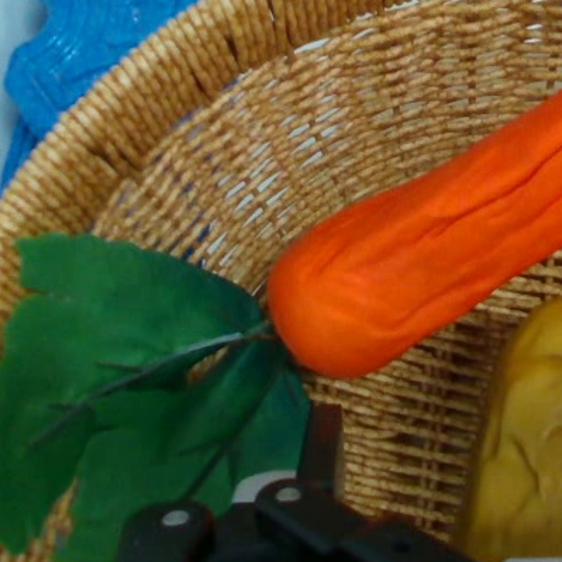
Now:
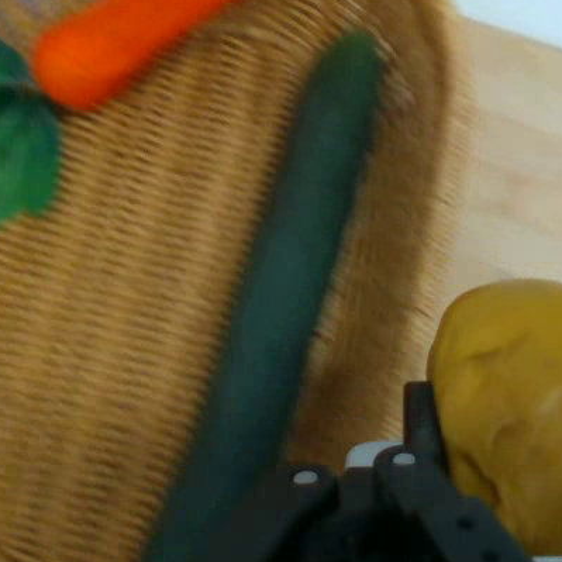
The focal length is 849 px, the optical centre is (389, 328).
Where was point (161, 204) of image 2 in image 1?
hidden
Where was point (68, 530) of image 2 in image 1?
out of view
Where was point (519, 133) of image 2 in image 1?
out of view
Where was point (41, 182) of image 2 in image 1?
hidden
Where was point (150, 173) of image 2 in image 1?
hidden
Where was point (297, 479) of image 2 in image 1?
on the gripper
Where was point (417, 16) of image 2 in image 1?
out of view
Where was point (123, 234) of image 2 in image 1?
out of view
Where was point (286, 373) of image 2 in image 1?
out of view
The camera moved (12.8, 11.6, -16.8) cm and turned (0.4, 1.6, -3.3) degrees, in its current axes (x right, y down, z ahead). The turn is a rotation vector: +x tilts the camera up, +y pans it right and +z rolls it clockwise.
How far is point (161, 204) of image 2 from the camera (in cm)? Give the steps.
In image 1: hidden, so can't triangulate
Depth ~ 39.7 cm
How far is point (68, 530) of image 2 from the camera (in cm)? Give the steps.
In image 1: out of view, so can't triangulate
Depth ~ 35.6 cm
